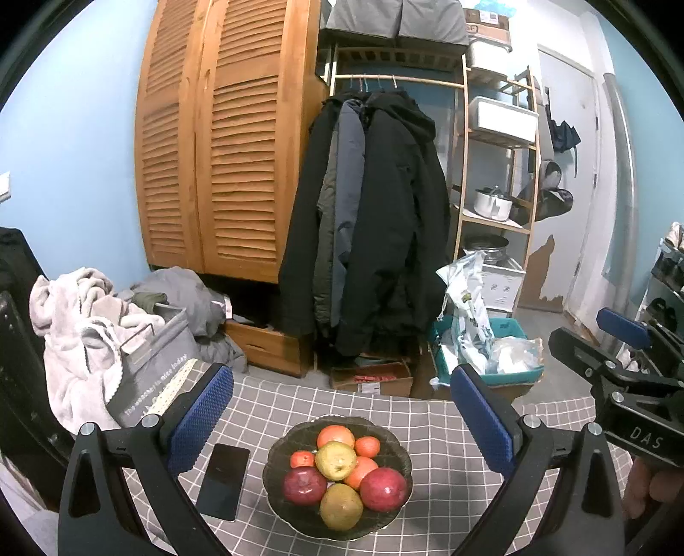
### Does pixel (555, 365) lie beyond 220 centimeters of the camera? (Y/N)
N.

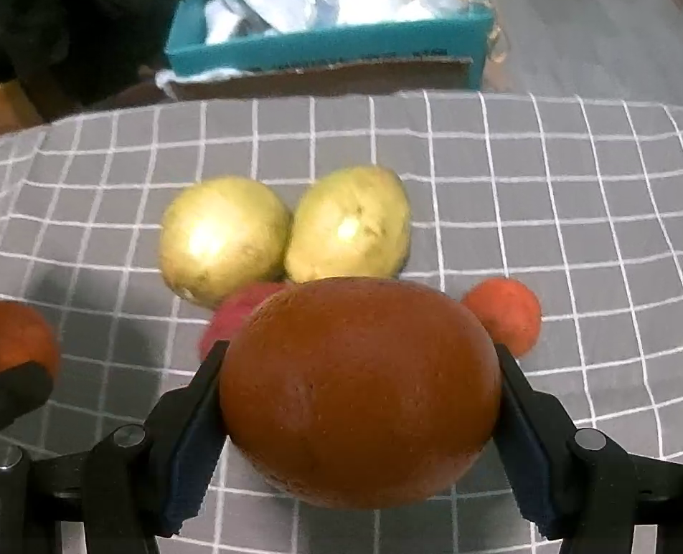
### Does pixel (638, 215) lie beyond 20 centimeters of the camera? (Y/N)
Y.

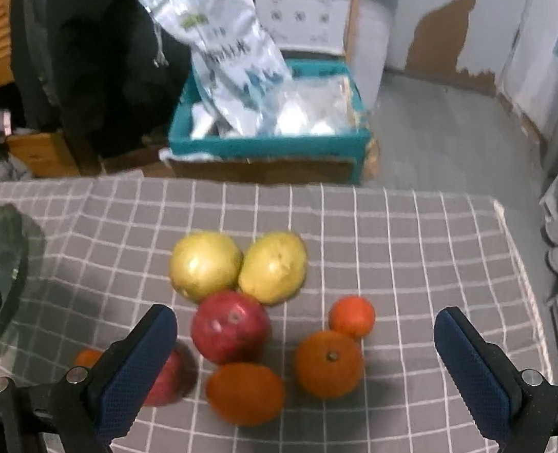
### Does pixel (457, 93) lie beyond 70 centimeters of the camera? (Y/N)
Y.

